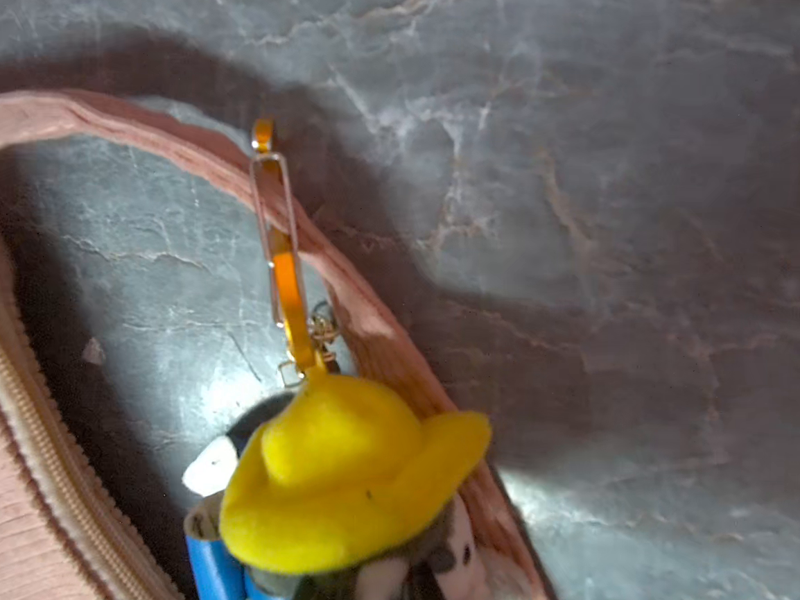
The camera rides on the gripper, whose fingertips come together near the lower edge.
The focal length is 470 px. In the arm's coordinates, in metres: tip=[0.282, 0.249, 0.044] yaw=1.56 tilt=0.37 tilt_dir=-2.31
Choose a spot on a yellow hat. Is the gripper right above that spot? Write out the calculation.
Yellow hat: at (349, 472)
Where the gripper would land: (364, 592)
Error right in the image ≈ -0.002 m
Error up in the image ≈ 0.028 m
Image right, in the arm's axes = (cos(yaw), sin(yaw)) = (cos(1.56), sin(1.56)) = (0.011, 1.000)
Image up, in the arm's axes = (-sin(yaw), cos(yaw)) = (-1.000, 0.011)
Move = error right * image right + error up * image up = -0.002 * (0.011, 1.000) + 0.028 * (-1.000, 0.011) = (-0.028, -0.002) m
Target = tip + move = (0.282, 0.249) + (-0.028, -0.002) = (0.254, 0.247) m
Distance to move = sqrt((-0.028)^2 + (-0.002)^2) = 0.028 m
Lined up (within 0.02 m)? 0.028 >= 0.02, so no
